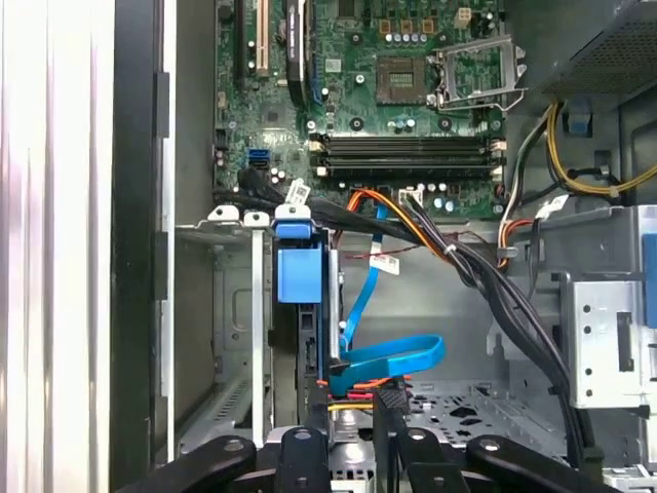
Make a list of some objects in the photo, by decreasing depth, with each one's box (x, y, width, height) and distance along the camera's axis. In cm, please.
1. blue plastic latch: [569, 117, 21, 20]; 35.6 cm
2. green motherboard: [215, 0, 289, 221]; 34.6 cm
3. metal CPU socket bracket: [435, 35, 92, 77]; 34.3 cm
4. black RAM slot: [233, 0, 14, 90]; 34.1 cm
5. black RAM slot: [313, 137, 190, 44]; 34.0 cm
6. yellow cable: [547, 105, 110, 92]; 32.7 cm
7. black cable bundle: [215, 167, 204, 77]; 28.9 cm
8. black cable bundle: [410, 199, 184, 268]; 24.1 cm
9. blue plastic latch: [330, 336, 116, 59]; 21.1 cm
10. blue plastic latch: [277, 246, 45, 58]; 20.0 cm
11. blue plastic latch: [275, 221, 37, 18]; 19.6 cm
12. blue plastic latch: [643, 233, 14, 96]; 19.3 cm

